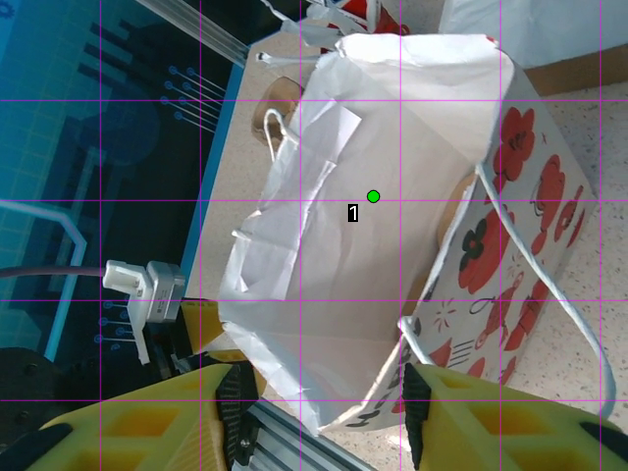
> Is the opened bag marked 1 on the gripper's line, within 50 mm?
no
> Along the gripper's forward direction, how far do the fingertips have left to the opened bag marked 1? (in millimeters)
253 mm
